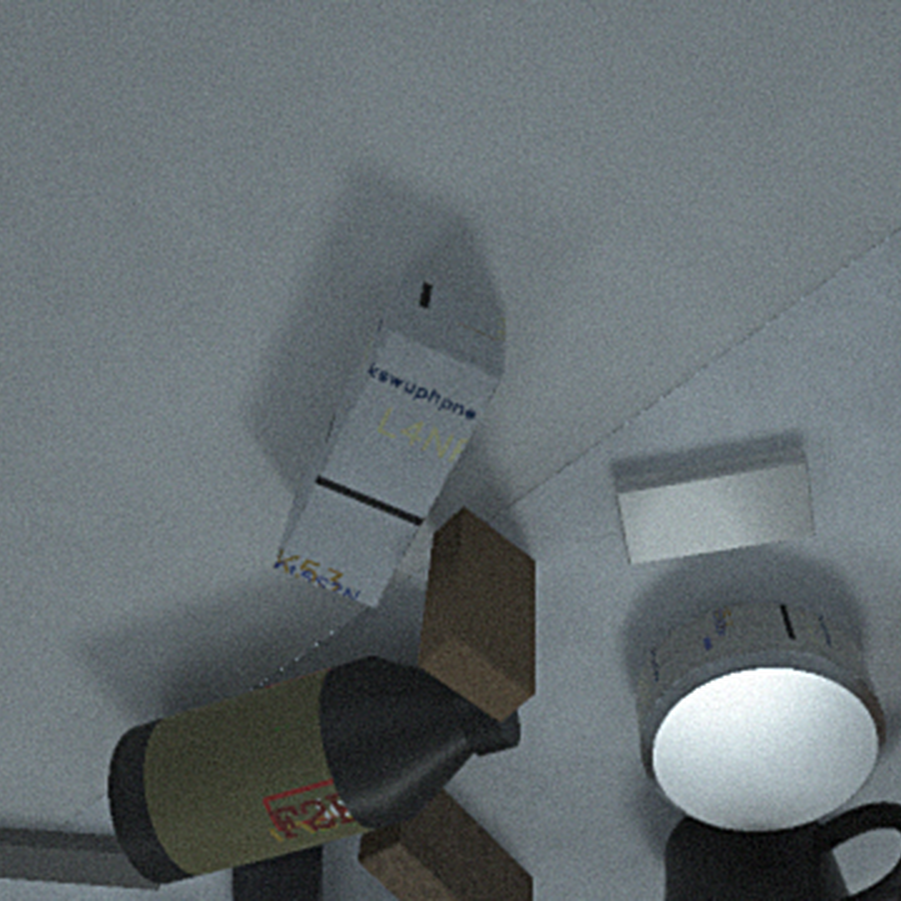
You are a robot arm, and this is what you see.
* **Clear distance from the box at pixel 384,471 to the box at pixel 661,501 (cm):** 6
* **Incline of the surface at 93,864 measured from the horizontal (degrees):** 1
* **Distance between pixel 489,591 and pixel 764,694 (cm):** 10
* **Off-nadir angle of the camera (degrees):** 31
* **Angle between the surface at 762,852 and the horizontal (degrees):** 85
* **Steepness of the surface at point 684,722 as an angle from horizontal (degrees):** 1
